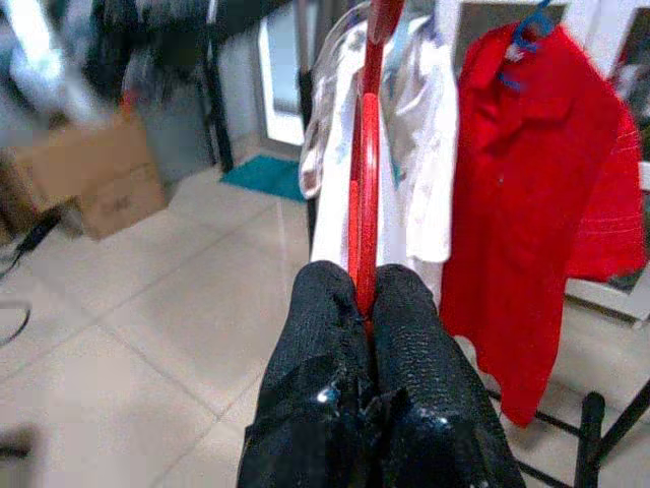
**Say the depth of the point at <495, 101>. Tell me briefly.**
Maybe 23.4 inches.

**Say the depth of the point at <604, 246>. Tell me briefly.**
Maybe 18.3 inches.

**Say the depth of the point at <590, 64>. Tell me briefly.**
Maybe 17.5 inches.

